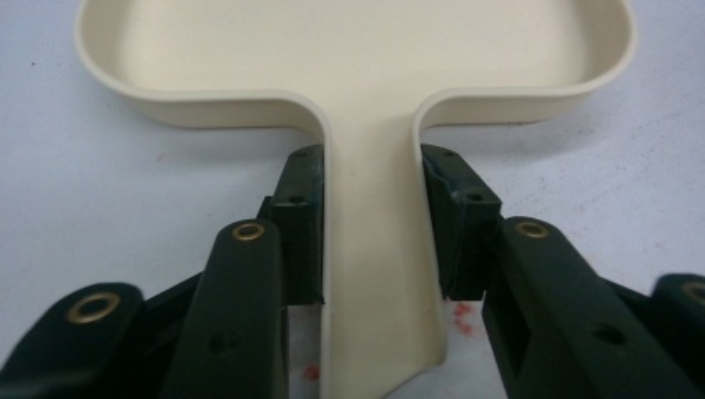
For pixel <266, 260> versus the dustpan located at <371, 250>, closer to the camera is pixel <266, 260>.
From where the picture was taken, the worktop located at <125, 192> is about 10.9 centimetres away.
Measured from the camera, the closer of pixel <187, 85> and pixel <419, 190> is pixel <419, 190>.
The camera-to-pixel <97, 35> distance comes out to 10.8 centimetres.
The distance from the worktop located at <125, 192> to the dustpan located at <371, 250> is 7.7 centimetres.
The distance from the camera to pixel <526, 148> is 11.8 centimetres.
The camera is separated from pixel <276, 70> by 11.9 centimetres.
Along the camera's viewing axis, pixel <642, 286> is 10.3 centimetres out.
